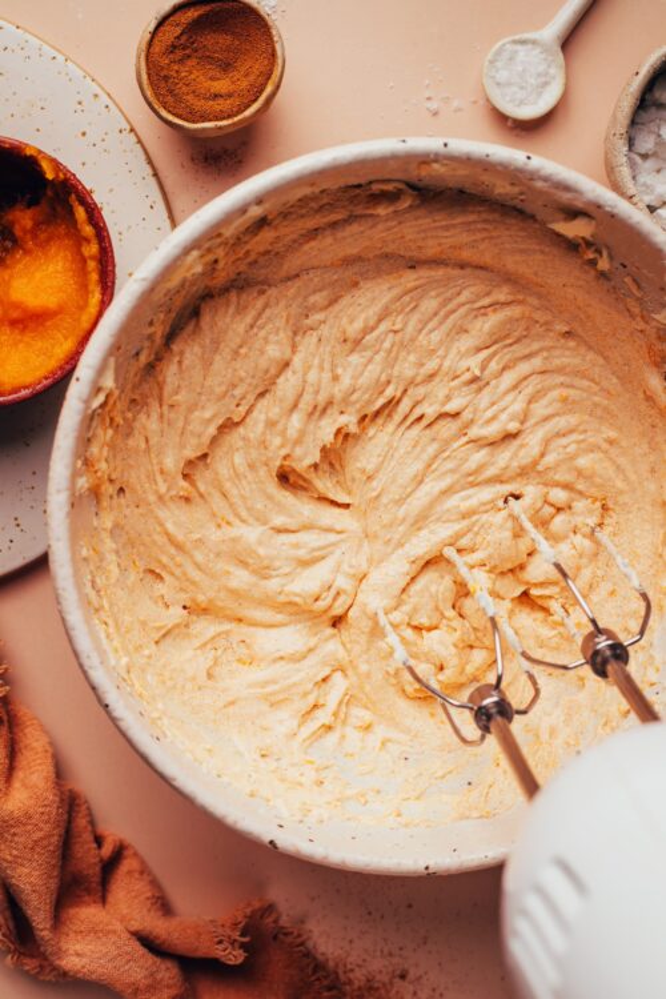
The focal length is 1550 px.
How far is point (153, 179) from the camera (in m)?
0.732
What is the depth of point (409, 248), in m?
0.719
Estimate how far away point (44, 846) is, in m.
0.712
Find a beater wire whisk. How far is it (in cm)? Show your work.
Position in the image: (484, 694)
Edge pixels: (444, 550), (529, 795)
Size in pixels = √((529 − 444)² + (795 − 550)²) = 259 px
Real size ≈ 10.5 cm
Depth = focal length × real size ÷ size in pixels = 1550 × 10.5 ÷ 259 = 62.8 cm
